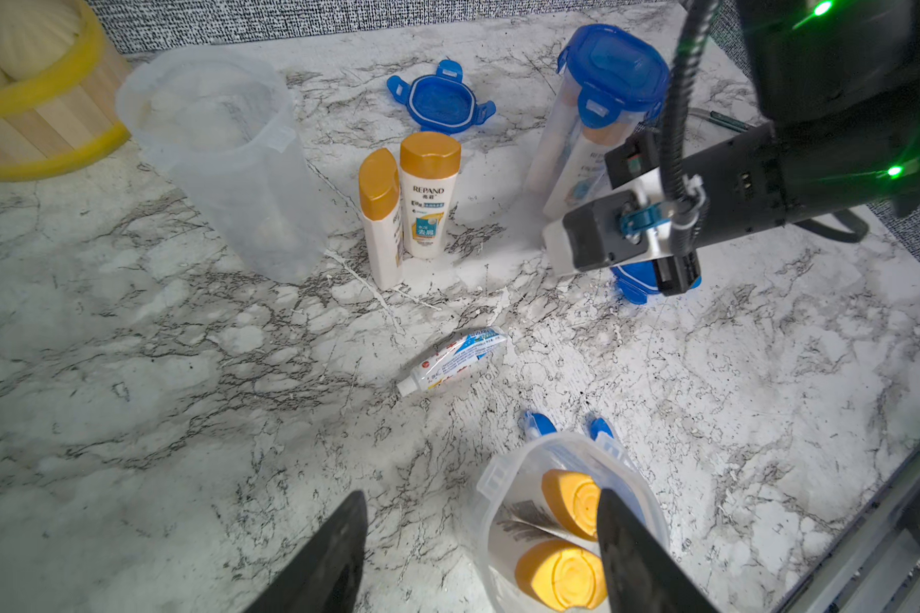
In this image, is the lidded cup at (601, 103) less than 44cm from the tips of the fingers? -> yes
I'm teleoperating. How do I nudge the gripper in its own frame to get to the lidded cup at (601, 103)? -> 9.3cm to the right, 10.1cm up, 23.1cm forward
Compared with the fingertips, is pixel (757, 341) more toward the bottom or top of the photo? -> top
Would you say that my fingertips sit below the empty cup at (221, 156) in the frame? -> yes
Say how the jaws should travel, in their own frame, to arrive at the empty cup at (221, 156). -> 13.2cm to the left, 7.4cm up, 13.1cm forward
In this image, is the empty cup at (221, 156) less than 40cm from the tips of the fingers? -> yes
